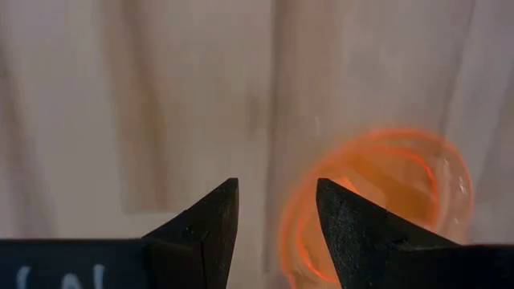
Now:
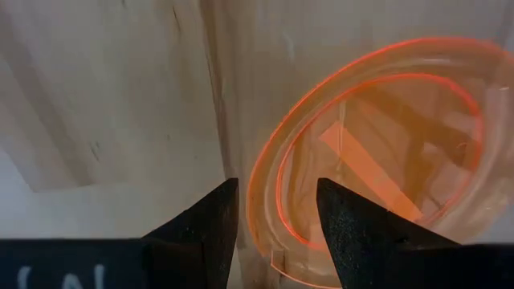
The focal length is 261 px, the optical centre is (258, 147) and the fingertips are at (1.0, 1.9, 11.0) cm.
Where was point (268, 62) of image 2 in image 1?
[304, 133]
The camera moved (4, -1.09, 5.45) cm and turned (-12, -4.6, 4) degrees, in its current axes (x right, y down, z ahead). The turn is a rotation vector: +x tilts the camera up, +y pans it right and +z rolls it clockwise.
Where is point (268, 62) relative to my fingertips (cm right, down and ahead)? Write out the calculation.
Same point in image 1: (304, 133)
Lens distortion: small
Corrected for the turn = (304, 133) rotated by (12, 4.6, -4) degrees = (325, 72)
Parallax in x = 325 − 268 = 57 px
Pixels from centre = 325 − 258 = 67 px
Depth = (focal length × move right − pixels from centre × move ahead) / parallax = (261 × 4 − 67 × 5.45) / 57 = (1044 − 365.15) / 57 = 678.85 / 57 = 11.9 cm
Right of the camera = (x − centre x) × depth / focal length = (268 − 258) × 11.9 / 261 = 0.5 cm
Down from the camera = (y − centre y) × depth / focal length = (62 − 147) × 11.9 / 261 = -3.9 cm
Offset = (right, down, depth) − fingertips = (0.5, -3.9, 11.9) − (1.0, 1.9, 11.0) = (-0.5, -5.8, 0.9) cm
If I closed now, would that point be between the fingertips? no
